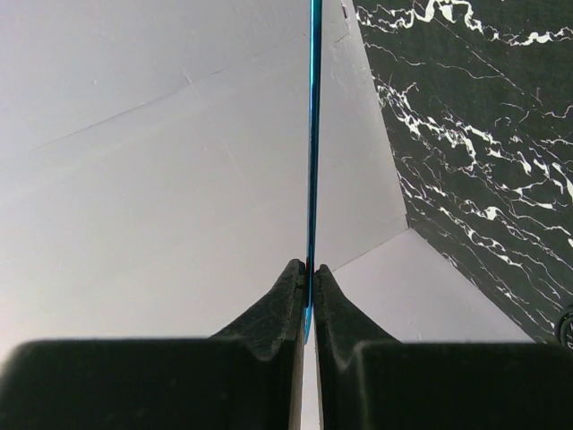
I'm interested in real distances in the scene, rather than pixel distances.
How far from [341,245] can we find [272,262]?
0.130m

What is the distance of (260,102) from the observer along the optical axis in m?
0.544

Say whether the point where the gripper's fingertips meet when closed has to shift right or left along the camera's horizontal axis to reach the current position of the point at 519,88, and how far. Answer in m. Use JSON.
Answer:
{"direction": "right", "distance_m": 0.174}

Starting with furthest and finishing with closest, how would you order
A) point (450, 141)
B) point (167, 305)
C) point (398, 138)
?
point (167, 305) → point (398, 138) → point (450, 141)

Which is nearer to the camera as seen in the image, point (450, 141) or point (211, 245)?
point (450, 141)

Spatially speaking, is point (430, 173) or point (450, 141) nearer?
point (450, 141)

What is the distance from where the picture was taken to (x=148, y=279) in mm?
638

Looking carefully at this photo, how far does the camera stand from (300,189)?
62.8 cm

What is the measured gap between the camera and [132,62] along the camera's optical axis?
481 millimetres

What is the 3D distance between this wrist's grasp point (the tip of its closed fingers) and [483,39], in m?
0.268

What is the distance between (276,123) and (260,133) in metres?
0.026

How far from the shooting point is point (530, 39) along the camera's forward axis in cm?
25.8

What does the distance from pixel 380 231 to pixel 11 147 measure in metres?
0.570

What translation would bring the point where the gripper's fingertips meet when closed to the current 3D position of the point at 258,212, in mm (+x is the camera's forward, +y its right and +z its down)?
(479, -53, -23)

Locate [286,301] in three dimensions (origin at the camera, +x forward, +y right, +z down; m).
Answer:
(0.097, 0.000, 0.022)

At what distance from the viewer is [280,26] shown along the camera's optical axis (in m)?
0.505

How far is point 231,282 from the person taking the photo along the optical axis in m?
0.681

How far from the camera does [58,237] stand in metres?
0.568

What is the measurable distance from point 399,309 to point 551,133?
15.20 inches

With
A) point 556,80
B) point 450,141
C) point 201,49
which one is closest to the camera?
point 556,80

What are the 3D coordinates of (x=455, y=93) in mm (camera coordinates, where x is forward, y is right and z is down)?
(375, 169, -121)

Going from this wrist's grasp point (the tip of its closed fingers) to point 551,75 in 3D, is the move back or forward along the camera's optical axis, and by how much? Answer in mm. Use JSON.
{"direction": "forward", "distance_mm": 107}

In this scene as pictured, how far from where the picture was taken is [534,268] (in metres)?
0.388

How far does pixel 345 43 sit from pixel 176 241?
0.386 metres

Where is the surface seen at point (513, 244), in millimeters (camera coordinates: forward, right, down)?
(404, 248, 32)

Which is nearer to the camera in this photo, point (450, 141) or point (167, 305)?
point (450, 141)

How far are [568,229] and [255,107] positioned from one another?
40.3 centimetres
